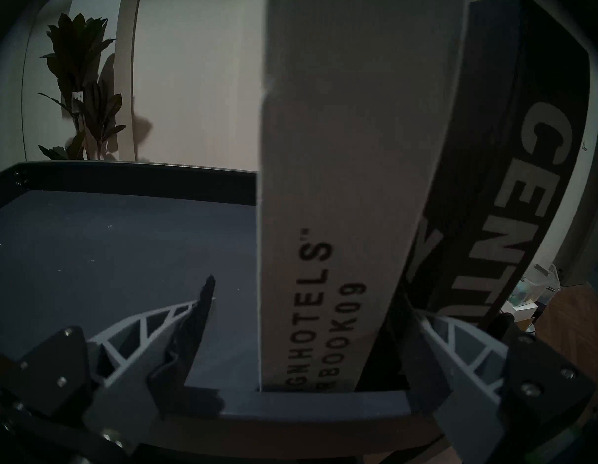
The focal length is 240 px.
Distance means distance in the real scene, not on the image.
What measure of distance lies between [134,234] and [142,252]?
1.78 inches

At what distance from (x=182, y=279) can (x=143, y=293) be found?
0.124 ft

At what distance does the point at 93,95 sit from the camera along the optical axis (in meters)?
1.195

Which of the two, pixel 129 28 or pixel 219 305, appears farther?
pixel 129 28

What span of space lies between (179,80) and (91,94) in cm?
55.6

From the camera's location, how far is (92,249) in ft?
0.809

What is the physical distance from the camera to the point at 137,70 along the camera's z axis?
1379 millimetres

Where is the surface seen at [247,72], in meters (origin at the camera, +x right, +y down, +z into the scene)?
(-0.282, -0.879, 1.251)

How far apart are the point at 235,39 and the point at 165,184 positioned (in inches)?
56.92

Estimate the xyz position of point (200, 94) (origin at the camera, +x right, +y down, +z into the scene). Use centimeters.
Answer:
(-64.1, -89.2, 146.5)

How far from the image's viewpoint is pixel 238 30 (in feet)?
4.238

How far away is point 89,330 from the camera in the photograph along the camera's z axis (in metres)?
0.159

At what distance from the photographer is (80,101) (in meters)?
1.138

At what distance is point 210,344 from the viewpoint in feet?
0.565

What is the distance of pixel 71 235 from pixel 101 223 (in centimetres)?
4.3

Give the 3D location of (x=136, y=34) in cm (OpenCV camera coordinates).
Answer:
(-106.6, -130.5, 126.2)

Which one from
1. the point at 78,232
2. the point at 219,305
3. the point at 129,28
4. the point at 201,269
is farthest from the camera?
the point at 129,28

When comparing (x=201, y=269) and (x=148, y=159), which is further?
(x=148, y=159)

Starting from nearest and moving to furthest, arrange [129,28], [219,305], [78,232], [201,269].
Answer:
[219,305] < [201,269] < [78,232] < [129,28]

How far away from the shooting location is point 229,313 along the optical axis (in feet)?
0.663

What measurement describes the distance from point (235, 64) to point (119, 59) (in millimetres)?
738

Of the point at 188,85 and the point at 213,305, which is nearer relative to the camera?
the point at 213,305

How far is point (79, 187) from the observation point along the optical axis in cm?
36.9
